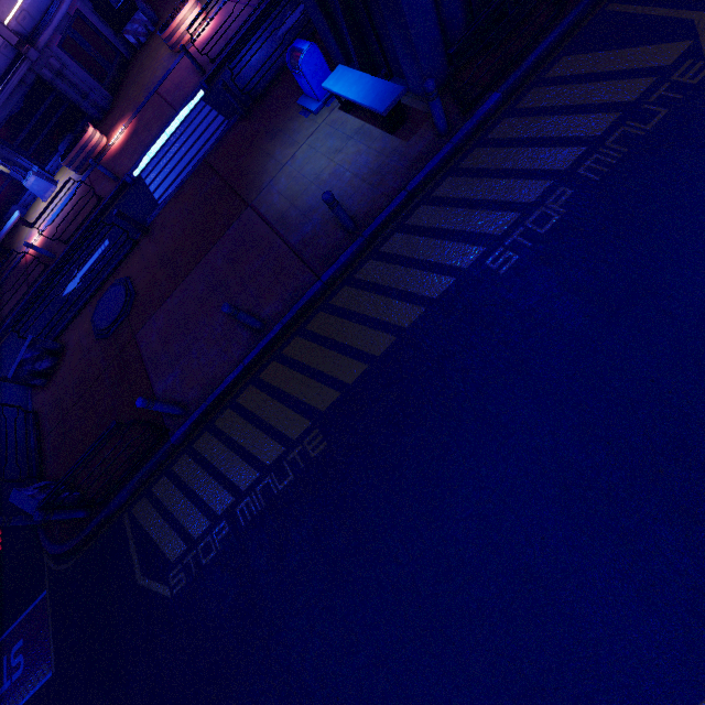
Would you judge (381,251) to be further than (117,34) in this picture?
No

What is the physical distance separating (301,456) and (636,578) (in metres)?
4.90

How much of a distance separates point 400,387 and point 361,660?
3967 millimetres

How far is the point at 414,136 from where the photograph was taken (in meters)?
7.52

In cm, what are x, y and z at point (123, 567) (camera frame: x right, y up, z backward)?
(-499, -471, -770)

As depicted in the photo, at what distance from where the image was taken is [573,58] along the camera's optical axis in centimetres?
653

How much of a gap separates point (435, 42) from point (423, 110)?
1.11 meters

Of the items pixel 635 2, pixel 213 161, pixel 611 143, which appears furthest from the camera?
pixel 213 161

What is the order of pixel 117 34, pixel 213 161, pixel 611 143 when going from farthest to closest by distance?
pixel 117 34, pixel 213 161, pixel 611 143

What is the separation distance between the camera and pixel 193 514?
727cm

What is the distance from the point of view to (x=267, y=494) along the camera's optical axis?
660cm

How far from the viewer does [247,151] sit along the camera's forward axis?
10531 millimetres

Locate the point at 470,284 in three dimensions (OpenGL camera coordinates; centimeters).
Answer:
(203, 116, -604)

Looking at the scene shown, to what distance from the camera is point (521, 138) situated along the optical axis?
650 centimetres

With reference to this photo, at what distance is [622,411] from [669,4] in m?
7.08

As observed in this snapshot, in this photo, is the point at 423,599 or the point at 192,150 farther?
the point at 192,150

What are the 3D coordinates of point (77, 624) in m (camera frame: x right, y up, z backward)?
(-6.09, -6.02, -7.81)

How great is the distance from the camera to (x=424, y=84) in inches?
248

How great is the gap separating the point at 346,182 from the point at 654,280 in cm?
610

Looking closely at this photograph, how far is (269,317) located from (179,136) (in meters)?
10.8

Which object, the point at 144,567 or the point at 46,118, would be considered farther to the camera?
the point at 46,118

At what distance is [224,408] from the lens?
784 cm

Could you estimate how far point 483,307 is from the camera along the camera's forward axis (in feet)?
19.1
